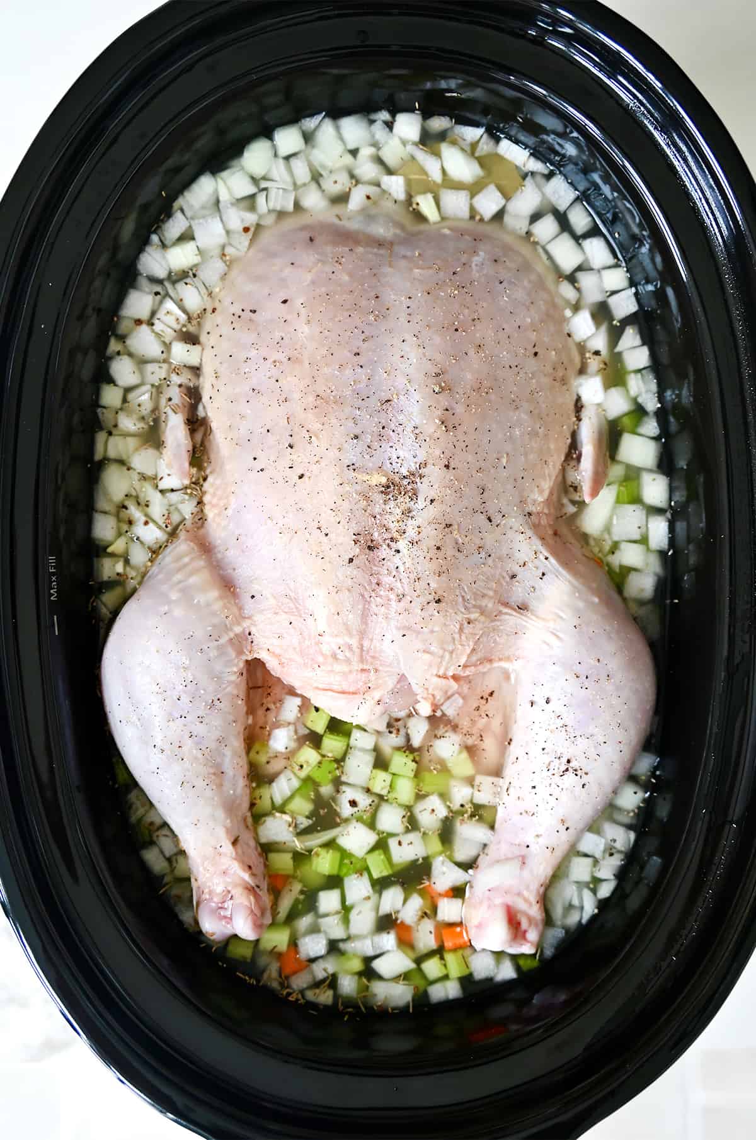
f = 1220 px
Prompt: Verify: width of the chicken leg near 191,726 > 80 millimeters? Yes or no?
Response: No.

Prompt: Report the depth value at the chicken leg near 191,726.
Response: 40.1 centimeters.

